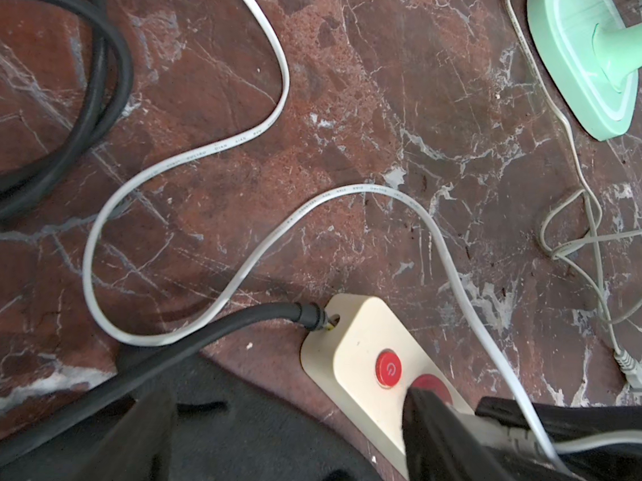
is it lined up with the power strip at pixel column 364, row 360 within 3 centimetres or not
Nope.
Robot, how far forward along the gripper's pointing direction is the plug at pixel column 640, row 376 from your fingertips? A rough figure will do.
7 inches.
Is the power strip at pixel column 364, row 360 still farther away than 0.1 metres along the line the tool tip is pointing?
Nope.
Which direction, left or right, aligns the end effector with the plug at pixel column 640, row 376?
Right.
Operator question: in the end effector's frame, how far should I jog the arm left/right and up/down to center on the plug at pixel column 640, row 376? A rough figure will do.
Right by 13 inches; down by 9 inches.
